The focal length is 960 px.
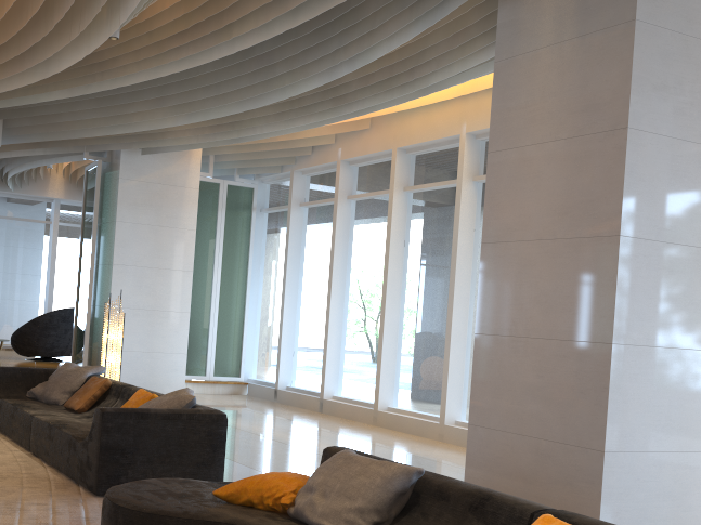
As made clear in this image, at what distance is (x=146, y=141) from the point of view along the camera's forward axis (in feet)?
43.9

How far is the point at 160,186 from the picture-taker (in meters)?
14.2

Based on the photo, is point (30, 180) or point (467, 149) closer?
point (467, 149)

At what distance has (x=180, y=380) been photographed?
14.3 meters

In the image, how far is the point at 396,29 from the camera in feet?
25.3

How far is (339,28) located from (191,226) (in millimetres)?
6660

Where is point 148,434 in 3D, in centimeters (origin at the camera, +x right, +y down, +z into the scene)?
(-133, 114, 624)

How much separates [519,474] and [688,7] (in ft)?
9.95

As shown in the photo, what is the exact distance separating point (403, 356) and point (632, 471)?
642 cm

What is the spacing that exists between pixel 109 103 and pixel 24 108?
1.81m

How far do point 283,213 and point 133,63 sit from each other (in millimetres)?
5836

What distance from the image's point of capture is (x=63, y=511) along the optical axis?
558cm

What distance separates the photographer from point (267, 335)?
15.3 m

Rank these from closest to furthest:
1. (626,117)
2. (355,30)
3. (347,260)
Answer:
(626,117), (355,30), (347,260)

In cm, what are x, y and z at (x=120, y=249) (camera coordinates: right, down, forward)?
(-334, -19, 1387)

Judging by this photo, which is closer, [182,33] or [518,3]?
[518,3]

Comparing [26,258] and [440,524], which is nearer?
[440,524]

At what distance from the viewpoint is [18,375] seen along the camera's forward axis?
9243 mm

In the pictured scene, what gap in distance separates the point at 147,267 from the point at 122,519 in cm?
993

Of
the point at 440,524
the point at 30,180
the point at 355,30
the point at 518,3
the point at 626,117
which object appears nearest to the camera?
the point at 440,524

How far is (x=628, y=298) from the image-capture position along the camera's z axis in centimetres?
565

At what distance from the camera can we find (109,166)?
14322mm

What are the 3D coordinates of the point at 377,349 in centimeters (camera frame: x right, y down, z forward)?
(35, 113, 1251)
